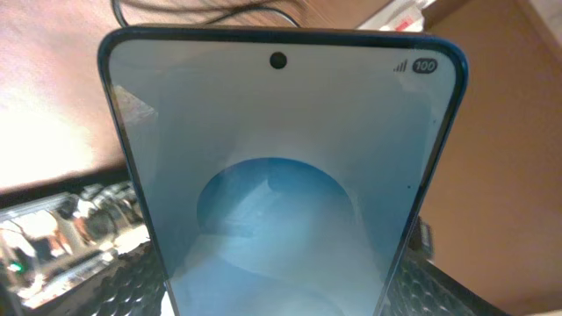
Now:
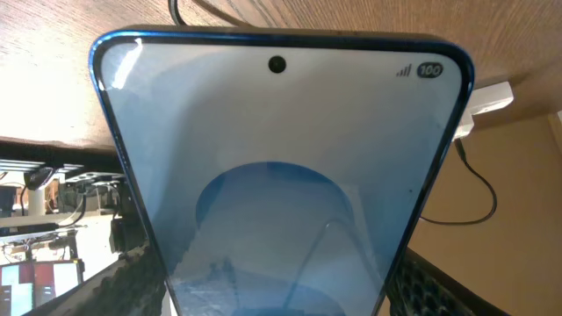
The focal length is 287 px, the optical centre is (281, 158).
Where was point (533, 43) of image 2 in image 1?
out of view
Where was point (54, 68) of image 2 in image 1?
[48, 106]
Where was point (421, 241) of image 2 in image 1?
hidden
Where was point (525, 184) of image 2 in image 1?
[497, 59]
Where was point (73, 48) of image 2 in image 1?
[56, 84]
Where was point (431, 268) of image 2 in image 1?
on the gripper
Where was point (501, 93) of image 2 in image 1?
out of view
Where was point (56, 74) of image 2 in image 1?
[50, 110]
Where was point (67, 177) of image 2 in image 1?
[91, 200]
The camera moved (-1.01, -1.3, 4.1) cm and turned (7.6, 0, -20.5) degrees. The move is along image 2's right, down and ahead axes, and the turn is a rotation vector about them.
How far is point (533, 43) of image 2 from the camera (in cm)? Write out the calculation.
In image 1: out of view, so can't triangulate
Depth: about 28.9 cm
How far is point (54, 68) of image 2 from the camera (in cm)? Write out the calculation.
In image 1: (48, 106)
Lens distortion: small
Without the rotation = (48, 106) rotated by (-7.6, 0, 20.5) degrees = (81, 69)
Parallax in x = 81 - 54 = 27 px
Pixels from centre = 81 - 281 = -200 px
Depth = (focal length * move right - pixels from centre * move ahead) / parallax = (287 * (-1.01) - (-200) * 4.1) / 27 = (-289.87 - (-820)) / 27 = 530.13 / 27 = 19.6 cm
